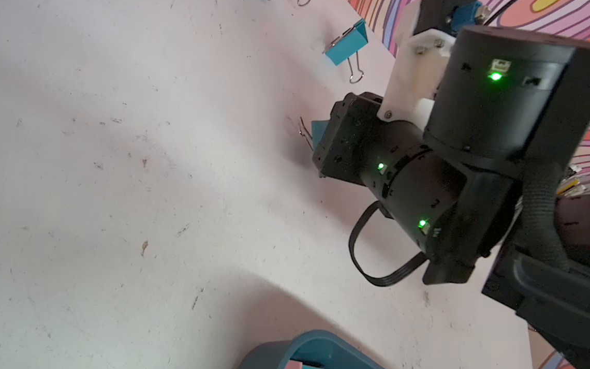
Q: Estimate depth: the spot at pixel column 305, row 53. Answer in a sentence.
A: It's roughly 45.6 cm from the lens.
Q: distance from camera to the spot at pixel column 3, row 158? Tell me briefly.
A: Roughly 19.1 cm from the viewpoint.
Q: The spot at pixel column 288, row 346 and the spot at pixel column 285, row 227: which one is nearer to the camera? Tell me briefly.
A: Going with the spot at pixel column 288, row 346.
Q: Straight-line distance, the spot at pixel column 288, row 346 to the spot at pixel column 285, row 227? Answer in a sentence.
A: It's about 13.2 cm.
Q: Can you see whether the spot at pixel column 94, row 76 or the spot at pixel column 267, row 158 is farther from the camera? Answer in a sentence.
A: The spot at pixel column 267, row 158 is further away.
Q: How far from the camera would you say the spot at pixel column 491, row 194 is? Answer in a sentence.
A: It's roughly 21.3 cm from the lens.
